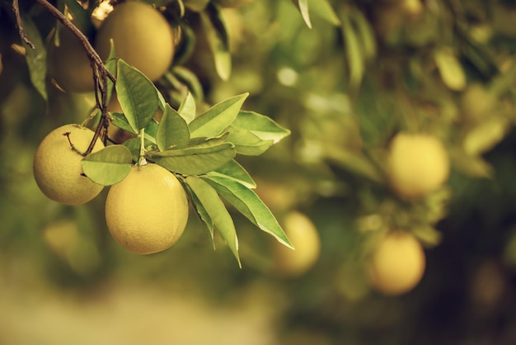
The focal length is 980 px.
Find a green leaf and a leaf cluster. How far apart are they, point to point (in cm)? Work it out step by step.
Green leaf: pixel (249, 205), depth ≈ 85.0 cm
Leaf cluster: pixel (191, 150), depth ≈ 81.9 cm
Difference across the image ≈ 6.7 cm
Depth difference = 85.0 - 81.9 = 3.1 cm
Distance = sqrt(difference across the image^2 + depth difference^2) = sqrt(6.7^2 + 3.1^2) = 7.4 cm
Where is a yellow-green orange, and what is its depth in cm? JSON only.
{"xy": [147, 210], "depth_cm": 83.4}
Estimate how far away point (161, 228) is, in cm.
83.7
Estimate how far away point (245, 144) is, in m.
0.883
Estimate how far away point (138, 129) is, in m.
0.851
